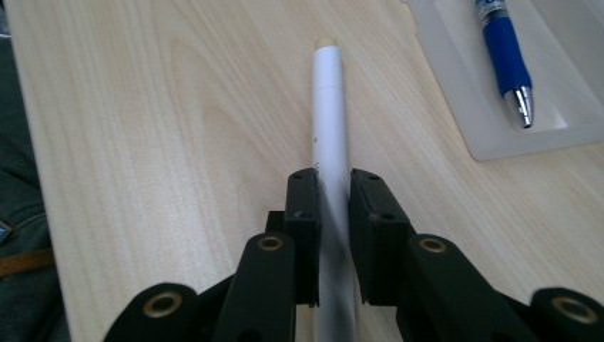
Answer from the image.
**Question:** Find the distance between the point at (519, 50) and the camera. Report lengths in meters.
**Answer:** Depth: 0.134m.

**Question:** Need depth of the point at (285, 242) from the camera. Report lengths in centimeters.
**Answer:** Roughly 6.8cm from the viewpoint.

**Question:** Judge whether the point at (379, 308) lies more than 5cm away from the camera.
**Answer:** Yes.

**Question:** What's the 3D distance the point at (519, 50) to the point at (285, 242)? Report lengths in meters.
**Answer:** Somewhere around 0.137m.

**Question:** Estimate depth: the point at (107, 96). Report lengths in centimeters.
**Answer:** It's about 13.4cm away.

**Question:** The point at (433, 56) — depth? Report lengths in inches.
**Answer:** Close to 5.8in.

